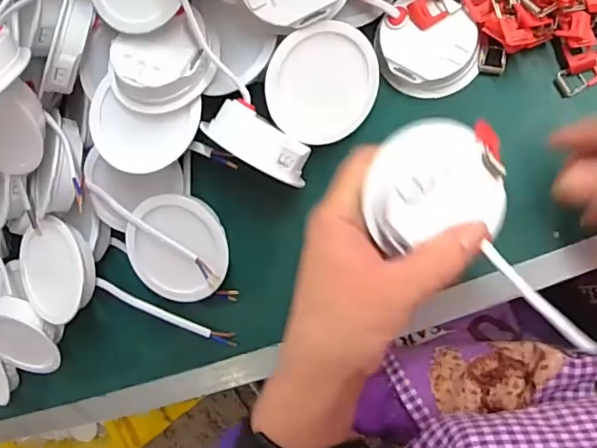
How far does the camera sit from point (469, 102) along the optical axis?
0.328 metres

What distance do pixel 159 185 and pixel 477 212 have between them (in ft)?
0.679

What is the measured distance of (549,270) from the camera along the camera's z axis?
11.79 inches

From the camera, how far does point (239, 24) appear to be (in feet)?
1.056

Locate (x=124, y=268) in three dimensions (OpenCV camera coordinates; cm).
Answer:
(-13.3, 3.3, 39.7)

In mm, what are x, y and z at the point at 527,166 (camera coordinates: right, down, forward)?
(142, -36, 320)

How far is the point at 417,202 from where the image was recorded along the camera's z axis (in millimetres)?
244

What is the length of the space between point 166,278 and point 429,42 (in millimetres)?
224

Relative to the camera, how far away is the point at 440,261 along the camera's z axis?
23.7 centimetres

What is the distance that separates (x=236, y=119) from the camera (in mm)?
308

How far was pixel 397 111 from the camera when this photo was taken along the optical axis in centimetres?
33.7

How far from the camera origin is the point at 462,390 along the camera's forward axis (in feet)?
1.186

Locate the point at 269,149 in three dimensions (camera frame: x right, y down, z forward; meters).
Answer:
(-0.017, -0.039, 0.299)

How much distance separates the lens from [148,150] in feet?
1.060
